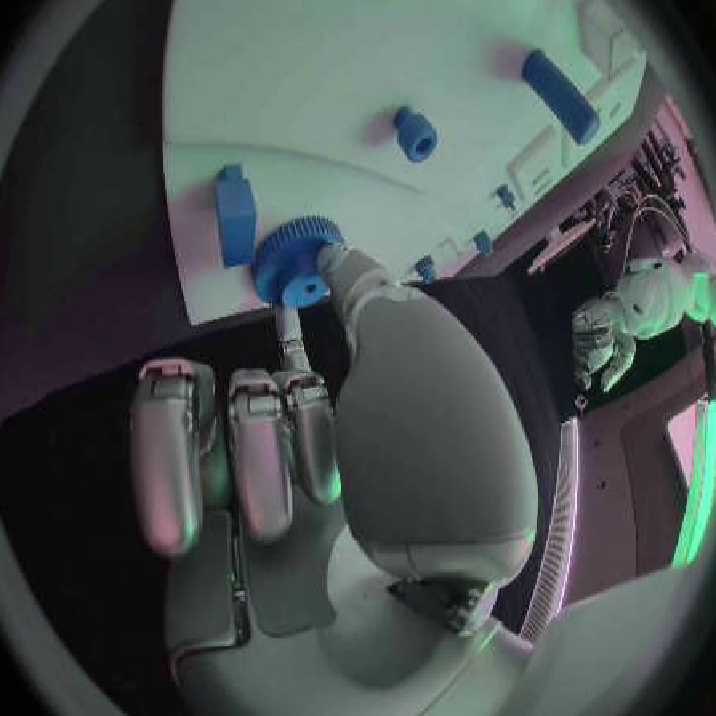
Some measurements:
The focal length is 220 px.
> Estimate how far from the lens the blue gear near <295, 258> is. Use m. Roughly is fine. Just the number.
0.11
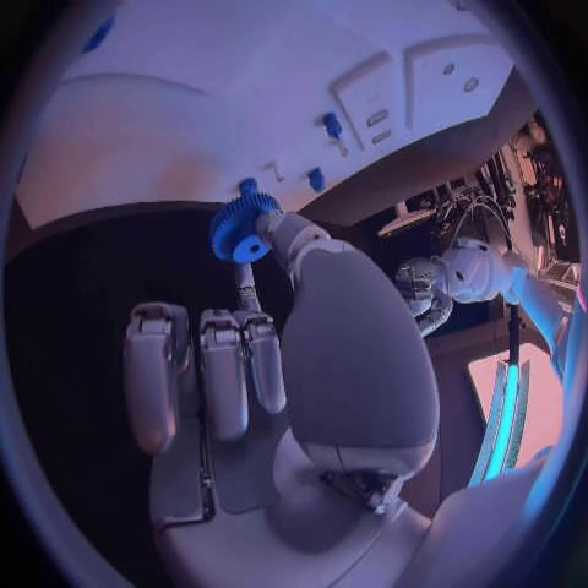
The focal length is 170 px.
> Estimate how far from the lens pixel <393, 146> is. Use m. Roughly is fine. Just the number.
0.18
